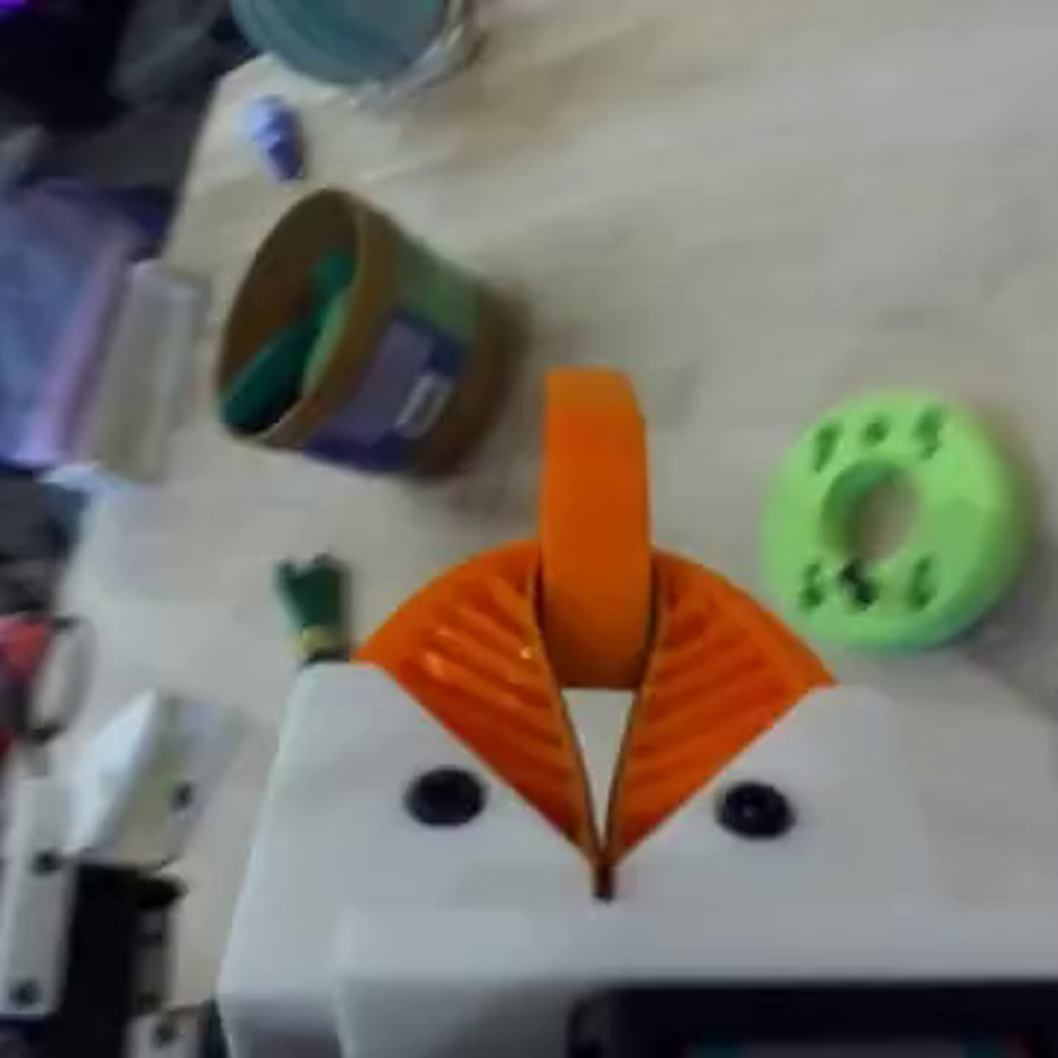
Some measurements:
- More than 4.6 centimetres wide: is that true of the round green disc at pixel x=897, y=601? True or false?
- true
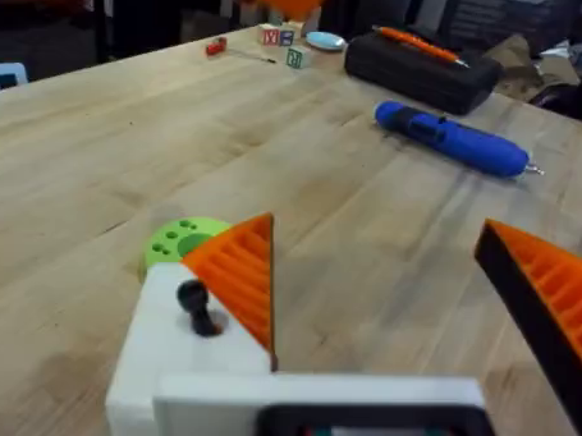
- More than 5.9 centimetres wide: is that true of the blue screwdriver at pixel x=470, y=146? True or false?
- false
